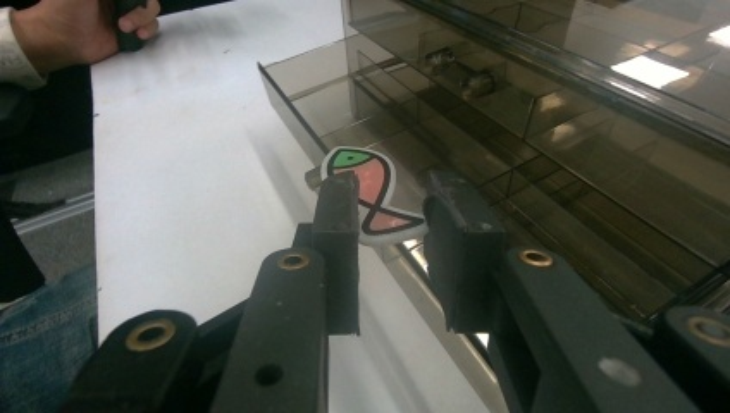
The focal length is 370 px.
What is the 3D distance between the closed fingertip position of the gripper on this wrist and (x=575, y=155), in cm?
7.1

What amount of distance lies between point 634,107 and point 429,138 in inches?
4.14

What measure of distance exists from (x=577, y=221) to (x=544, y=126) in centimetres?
3.7

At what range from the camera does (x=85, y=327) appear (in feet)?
0.999

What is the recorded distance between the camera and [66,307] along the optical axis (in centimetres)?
31.7

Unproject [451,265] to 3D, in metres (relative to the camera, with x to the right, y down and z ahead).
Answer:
(0.019, 0.013, 0.081)

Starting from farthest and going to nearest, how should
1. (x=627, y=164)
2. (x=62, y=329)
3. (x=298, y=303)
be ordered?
(x=62, y=329) → (x=627, y=164) → (x=298, y=303)

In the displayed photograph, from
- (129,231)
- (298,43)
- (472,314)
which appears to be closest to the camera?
(472,314)

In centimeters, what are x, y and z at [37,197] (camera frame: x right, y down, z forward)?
(-103.4, -3.3, 117.4)

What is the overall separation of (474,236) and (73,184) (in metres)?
1.485

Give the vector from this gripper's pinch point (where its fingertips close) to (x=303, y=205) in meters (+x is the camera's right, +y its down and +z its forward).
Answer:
(-0.045, -0.009, 0.116)

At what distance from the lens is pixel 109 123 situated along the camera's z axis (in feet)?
1.004

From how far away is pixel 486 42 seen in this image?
0.142 m

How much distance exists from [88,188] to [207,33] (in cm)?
104.6

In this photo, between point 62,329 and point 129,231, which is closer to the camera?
point 129,231

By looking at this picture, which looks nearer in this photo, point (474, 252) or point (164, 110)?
point (474, 252)

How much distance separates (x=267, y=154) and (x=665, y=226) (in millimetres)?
226

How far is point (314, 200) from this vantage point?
0.231 metres

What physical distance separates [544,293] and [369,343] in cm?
11.7

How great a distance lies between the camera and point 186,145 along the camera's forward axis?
278 millimetres

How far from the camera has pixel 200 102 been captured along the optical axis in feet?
1.051

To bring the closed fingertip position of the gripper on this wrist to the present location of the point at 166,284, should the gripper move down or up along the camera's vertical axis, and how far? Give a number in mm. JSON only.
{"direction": "down", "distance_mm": 32}

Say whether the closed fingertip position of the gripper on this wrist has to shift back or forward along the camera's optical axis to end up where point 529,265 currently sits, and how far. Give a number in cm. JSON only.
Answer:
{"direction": "back", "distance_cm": 4.1}

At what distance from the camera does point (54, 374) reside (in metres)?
0.285

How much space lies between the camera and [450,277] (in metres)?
0.083

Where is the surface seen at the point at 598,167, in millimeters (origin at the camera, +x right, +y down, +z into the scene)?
(77, -13, 122)

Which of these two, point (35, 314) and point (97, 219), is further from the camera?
point (35, 314)
